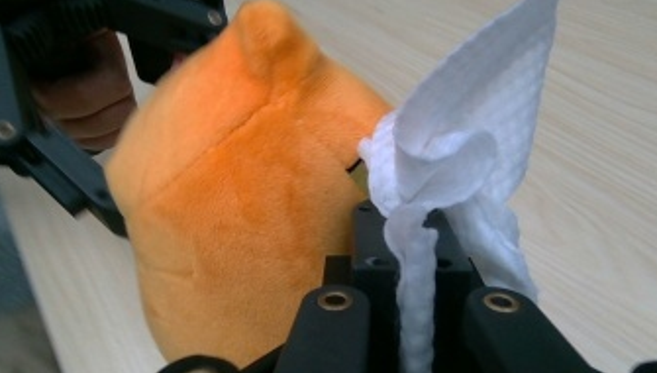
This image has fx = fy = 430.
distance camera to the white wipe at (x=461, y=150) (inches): 4
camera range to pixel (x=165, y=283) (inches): 5
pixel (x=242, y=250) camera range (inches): 5
